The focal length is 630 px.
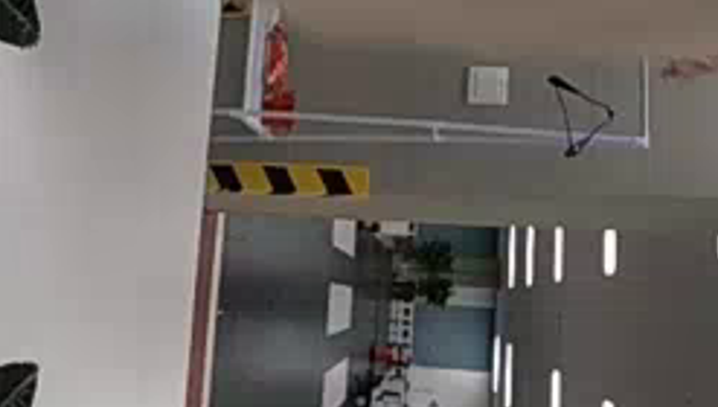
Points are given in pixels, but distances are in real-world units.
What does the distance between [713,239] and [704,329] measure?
571mm

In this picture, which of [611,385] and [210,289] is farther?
[611,385]

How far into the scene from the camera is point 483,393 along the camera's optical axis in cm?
1253.9

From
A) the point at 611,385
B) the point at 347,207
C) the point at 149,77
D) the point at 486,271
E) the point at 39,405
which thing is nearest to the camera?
the point at 39,405

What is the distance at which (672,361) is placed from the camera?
4.678 metres

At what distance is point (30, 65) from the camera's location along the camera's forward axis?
32.3 cm

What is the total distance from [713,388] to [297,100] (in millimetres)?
3317

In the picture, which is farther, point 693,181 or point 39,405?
point 693,181

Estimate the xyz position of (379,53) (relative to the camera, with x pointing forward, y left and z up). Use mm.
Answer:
(2147, -62, 506)

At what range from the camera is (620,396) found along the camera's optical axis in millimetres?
5794

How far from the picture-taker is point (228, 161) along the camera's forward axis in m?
2.135

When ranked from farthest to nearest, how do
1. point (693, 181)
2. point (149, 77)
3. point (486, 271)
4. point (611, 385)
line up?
point (486, 271), point (611, 385), point (693, 181), point (149, 77)

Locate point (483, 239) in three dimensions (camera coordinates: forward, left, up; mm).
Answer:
(12961, -2450, -725)

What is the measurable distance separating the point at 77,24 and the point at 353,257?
8.370 metres

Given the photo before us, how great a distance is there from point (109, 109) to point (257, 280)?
11.586 feet

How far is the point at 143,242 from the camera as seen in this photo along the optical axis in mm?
458

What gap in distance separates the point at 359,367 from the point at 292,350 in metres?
5.224

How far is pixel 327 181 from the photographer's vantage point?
211.1 centimetres

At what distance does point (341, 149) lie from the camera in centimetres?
207.5

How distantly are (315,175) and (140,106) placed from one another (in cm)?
166.0

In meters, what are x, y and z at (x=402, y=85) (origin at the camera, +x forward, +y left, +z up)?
(2.121, -0.138, 0.391)

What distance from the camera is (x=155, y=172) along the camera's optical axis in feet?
1.558
